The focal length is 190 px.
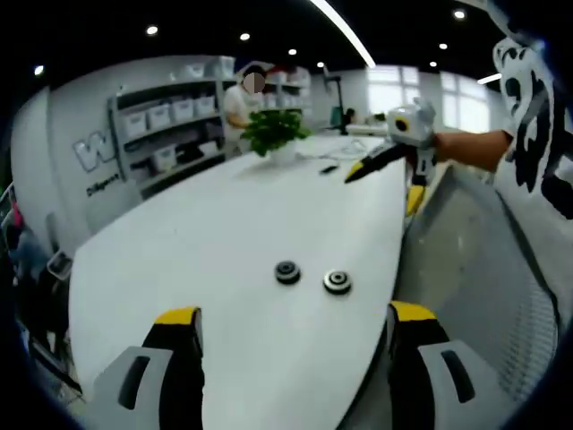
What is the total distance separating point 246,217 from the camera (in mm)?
524

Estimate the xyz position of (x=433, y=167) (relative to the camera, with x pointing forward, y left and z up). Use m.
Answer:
(0.282, -0.275, 0.100)

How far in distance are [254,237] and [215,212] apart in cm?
22.9

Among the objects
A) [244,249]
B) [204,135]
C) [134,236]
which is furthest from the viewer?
[204,135]

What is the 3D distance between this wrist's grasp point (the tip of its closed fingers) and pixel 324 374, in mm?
137

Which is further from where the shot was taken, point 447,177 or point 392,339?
point 447,177

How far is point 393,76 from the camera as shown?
303.6 cm

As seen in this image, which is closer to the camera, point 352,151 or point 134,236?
point 134,236

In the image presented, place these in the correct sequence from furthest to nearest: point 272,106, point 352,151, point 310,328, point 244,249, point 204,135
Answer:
point 272,106
point 204,135
point 352,151
point 244,249
point 310,328

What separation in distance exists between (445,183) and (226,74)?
2.896m

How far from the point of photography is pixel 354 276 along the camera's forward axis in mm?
297

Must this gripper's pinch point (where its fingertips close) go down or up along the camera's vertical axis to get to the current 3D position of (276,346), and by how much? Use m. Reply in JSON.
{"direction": "down", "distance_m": 0.106}

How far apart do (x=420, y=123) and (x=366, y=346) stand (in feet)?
1.138

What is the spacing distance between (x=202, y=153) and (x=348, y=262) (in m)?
2.530

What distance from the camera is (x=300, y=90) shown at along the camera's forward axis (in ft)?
11.772

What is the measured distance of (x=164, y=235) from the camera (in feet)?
1.619

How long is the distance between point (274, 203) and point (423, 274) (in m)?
0.442

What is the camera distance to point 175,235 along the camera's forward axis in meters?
0.486

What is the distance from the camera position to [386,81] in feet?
10.481

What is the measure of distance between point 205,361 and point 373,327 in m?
0.234

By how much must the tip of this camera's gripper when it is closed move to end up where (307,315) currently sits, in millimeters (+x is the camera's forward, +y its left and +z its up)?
(130, -20, -78)

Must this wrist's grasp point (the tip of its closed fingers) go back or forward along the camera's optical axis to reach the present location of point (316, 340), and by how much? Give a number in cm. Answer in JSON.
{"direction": "forward", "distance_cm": 9.4}

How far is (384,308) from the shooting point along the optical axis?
0.232 meters

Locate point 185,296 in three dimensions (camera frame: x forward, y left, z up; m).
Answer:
(0.288, 0.192, -0.141)

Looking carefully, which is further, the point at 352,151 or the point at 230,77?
the point at 230,77

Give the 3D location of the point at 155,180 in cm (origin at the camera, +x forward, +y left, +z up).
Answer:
(171.9, 153.8, 44.5)

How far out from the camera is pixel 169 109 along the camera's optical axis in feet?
5.228
